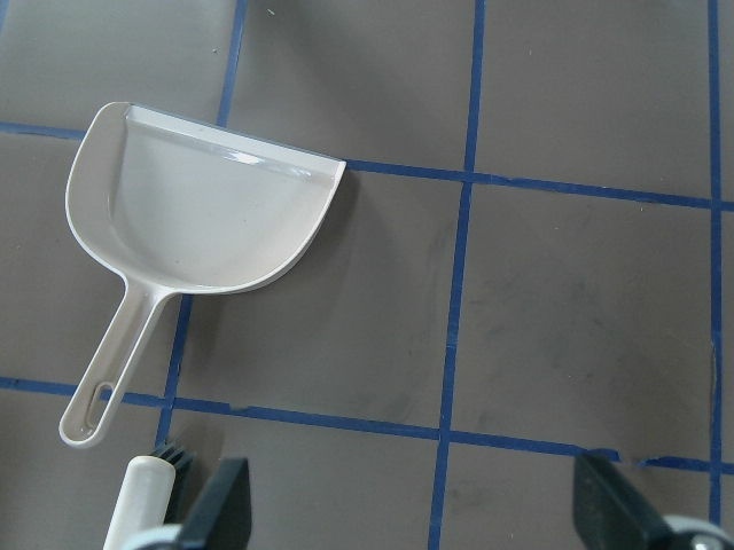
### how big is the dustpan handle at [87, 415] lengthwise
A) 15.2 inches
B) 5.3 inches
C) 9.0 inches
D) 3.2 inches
B

